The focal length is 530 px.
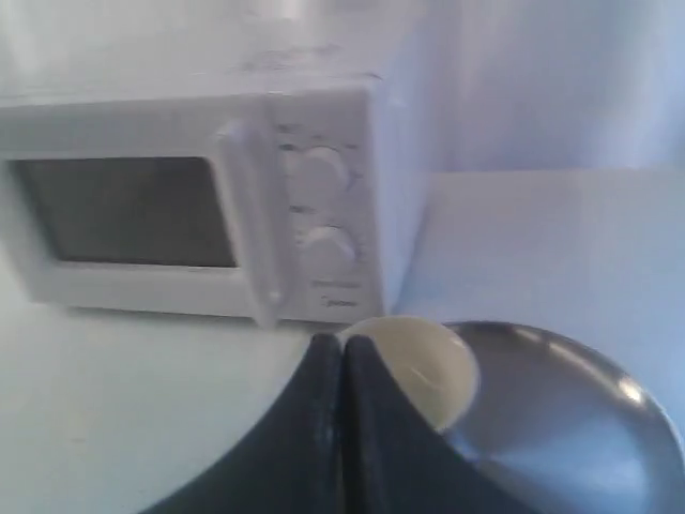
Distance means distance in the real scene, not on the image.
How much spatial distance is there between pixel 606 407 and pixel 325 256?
241mm

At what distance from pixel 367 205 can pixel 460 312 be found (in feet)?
0.518

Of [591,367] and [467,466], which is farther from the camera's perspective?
[591,367]

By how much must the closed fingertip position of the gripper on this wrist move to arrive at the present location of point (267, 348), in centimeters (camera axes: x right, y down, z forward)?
(-7.6, 8.1, 41.4)

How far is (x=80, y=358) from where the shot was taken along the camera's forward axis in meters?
0.575

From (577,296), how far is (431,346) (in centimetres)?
16.7

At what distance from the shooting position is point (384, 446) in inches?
2.95

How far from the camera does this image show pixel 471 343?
453 mm

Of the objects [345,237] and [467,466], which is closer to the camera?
[467,466]

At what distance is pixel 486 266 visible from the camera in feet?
1.862

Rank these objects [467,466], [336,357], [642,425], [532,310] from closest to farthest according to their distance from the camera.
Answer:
[467,466]
[336,357]
[642,425]
[532,310]

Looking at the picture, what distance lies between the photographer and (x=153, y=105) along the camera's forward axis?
1.435 feet

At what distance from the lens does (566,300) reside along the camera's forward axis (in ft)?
1.630

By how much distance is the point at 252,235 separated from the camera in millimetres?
460

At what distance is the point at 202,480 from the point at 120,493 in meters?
0.418

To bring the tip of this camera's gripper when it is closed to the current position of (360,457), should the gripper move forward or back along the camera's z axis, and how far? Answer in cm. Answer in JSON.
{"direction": "back", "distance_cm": 3.8}

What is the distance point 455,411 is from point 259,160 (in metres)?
0.244

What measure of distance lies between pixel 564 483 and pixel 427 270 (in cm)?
27.4

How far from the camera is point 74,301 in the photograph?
60.6 centimetres

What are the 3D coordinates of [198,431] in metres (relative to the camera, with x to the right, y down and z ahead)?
(-0.122, 0.168, 0.456)

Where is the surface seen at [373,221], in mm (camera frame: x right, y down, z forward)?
(27, -12, 443)

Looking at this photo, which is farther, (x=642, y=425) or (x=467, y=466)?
(x=642, y=425)

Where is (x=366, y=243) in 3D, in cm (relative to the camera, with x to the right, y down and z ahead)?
(2.2, 0.7, 45.4)

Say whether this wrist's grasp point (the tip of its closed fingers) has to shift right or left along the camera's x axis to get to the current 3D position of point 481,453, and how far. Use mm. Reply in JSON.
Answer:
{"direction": "right", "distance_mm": 97}

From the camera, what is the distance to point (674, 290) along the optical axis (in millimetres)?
477

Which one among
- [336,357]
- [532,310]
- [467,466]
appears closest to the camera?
[467,466]

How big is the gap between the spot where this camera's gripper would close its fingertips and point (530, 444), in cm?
30.4
